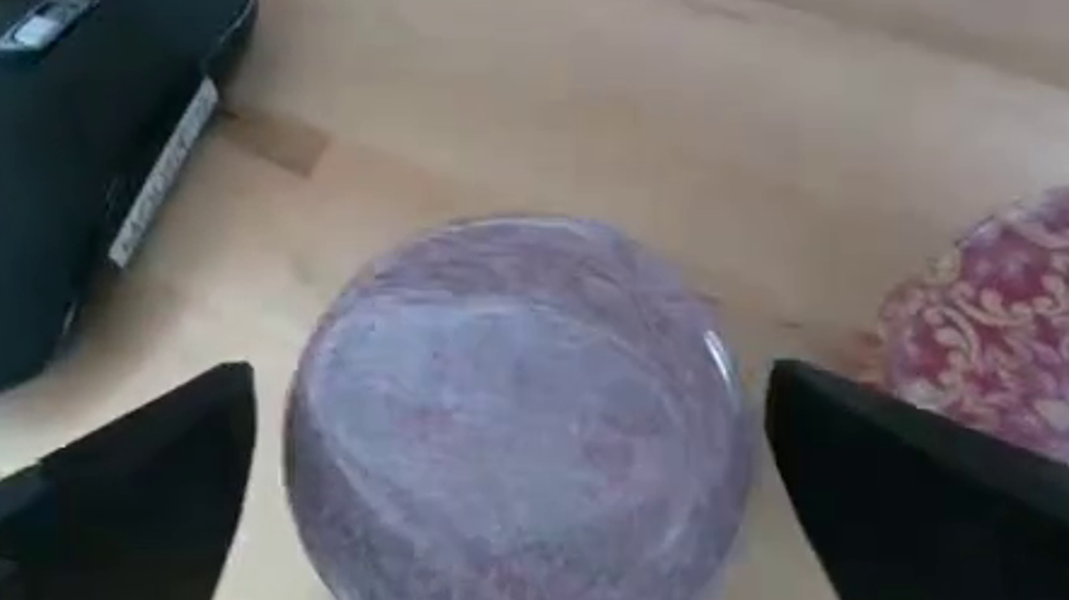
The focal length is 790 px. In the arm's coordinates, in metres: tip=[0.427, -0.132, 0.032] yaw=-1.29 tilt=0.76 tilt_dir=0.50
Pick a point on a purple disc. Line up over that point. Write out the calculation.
Purple disc: pixel (511, 431)
Where the gripper would land: (522, 399)
Offset right in the image ≈ -0.001 m
Offset up in the image ≈ -0.007 m
Image right, in the arm's axes = (cos(yaw), sin(yaw)) = (cos(-1.29), sin(-1.29)) = (0.277, -0.961)
Image up, in the arm's axes = (-sin(yaw), cos(yaw)) = (0.961, 0.277)
Move = offset right × image right + offset up × image up = -0.001 × (0.277, -0.961) + (-0.007) × (0.961, 0.277) = (-0.007, -0.001) m
Goal = tip + move = (0.427, -0.132) + (-0.007, -0.001) = (0.420, -0.133) m
Length of the move = √((-0.007)² + (-0.001)²) = 0.007 m
Lined up before moving (within 0.02 m)? 0.007 < 0.02, so yes
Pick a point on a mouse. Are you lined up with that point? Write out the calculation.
Mouse: pixel (18, 143)
Where the gripper would land: (522, 399)
Offset right in the image ≈ -0.097 m
Offset up in the image ≈ 0.054 m
Image right, in the arm's axes = (cos(yaw), sin(yaw)) = (cos(-1.29), sin(-1.29)) = (0.277, -0.961)
Image up, in the arm's axes = (-sin(yaw), cos(yaw)) = (0.961, 0.277)
Move = offset right × image right + offset up × image up = -0.097 × (0.277, -0.961) + 0.054 × (0.961, 0.277) = (0.025, 0.108) m
Goal = tip + move = (0.427, -0.132) + (0.025, 0.108) = (0.452, -0.024) m
Length of the move = √(0.025² + 0.108²) = 0.111 m
Lined up (within 0.02 m)? 0.111 ≥ 0.02, so no
